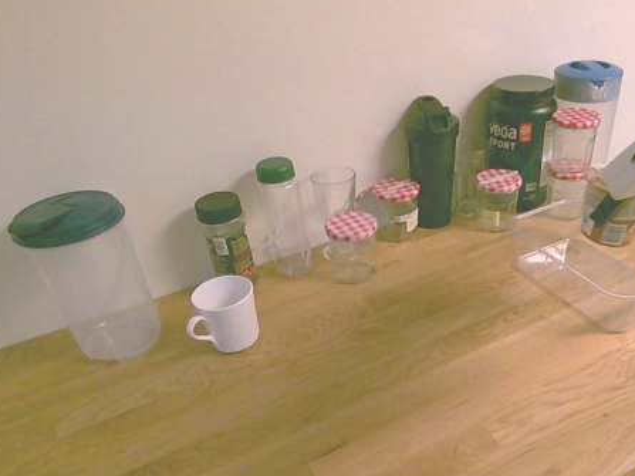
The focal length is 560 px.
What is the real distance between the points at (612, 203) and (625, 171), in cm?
10.2
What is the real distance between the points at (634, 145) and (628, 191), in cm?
4.6
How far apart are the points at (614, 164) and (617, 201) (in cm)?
8.8
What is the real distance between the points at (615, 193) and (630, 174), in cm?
2.7
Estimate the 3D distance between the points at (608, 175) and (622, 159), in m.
0.02
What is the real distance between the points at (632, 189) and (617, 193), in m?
0.01
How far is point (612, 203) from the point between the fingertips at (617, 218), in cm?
6.4
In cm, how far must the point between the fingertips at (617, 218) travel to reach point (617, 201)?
7.2
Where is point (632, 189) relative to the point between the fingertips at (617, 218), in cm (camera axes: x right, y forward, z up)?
-3.9, -14.2, 0.7
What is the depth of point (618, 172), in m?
0.56
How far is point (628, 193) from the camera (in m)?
0.57
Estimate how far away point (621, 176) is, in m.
0.56
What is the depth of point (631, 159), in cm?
54.7
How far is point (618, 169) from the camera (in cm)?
56.2
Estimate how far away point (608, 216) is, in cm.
66.8
